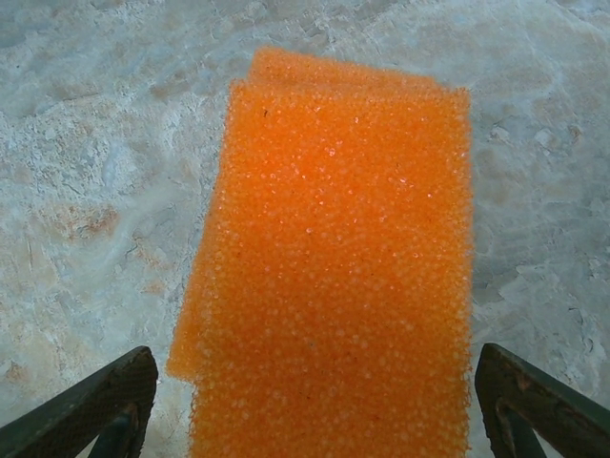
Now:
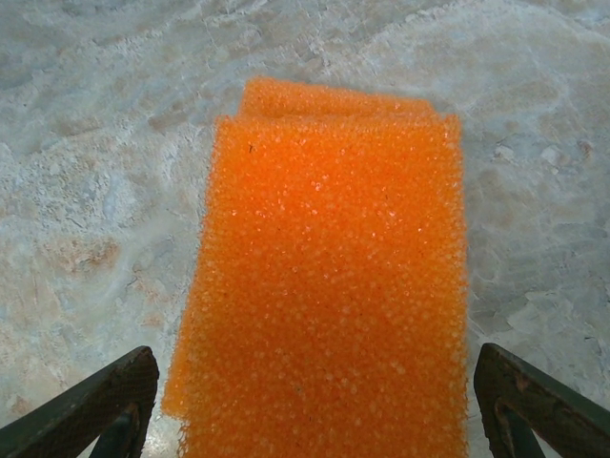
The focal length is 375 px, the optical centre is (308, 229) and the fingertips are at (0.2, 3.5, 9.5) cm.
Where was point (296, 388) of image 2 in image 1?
[309, 344]
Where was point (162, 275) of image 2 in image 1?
[163, 243]
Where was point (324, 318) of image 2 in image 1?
[336, 277]
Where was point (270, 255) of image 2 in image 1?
[284, 216]
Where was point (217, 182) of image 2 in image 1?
[232, 145]
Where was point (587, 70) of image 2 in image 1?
[579, 58]
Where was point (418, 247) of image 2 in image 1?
[427, 212]
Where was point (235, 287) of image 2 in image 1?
[249, 247]
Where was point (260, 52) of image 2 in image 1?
[265, 24]
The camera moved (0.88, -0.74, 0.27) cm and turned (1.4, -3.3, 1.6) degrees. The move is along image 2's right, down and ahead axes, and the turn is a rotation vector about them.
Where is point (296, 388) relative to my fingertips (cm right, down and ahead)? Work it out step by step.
In image 1: (309, 344)
Lens distortion: small
Corrected for the turn = (309, 344) rotated by (-1.4, 3.3, -1.6) degrees = (334, 354)
Disparity in x = 334 - 296 = 38 px
Pixels from centre = 334 - 308 = 26 px
Depth = (focal length × move right - pixels from centre × move ahead) / disparity = (375 × 0.88 - 26 × 0.27) / 38 = (330 - 7.02) / 38 = 322.98 / 38 = 8.5 cm
Right of the camera = (x - centre x) × depth / focal length = (296 - 308) × 8.5 / 375 = -0.3 cm
Down from the camera = (y - centre y) × depth / focal length = (388 - 229) × 8.5 / 375 = 3.6 cm
Offset = (right, down, depth) - fingertips = (-0.3, 3.6, 8.5) - (0.2, 3.5, 9.5) = (-0.5, 0.1, -1.0) cm
If I closed now, would that point be between the fingertips? yes
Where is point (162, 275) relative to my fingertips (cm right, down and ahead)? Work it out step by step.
In image 1: (163, 243)
Lens distortion: small
Corrected for the turn = (163, 243) rotated by (-1.4, 3.3, -1.6) degrees = (188, 255)
Disparity in x = 188 - 162 = 26 px
Pixels from centre = 188 - 308 = -120 px
Depth = (focal length × move right - pixels from centre × move ahead) / disparity = (375 × 0.88 - (-120) × 0.27) / 26 = (330 - (-32.4)) / 26 = 362.4 / 26 = 13.9 cm
Right of the camera = (x - centre x) × depth / focal length = (162 - 308) × 13.9 / 375 = -5.4 cm
Down from the camera = (y - centre y) × depth / focal length = (275 - 229) × 13.9 / 375 = 1.7 cm
Offset = (right, down, depth) - fingertips = (-5.4, 1.7, 13.9) - (0.2, 3.5, 9.5) = (-5.6, -1.8, 4.4) cm
If I closed now, would that point be between the fingertips? no
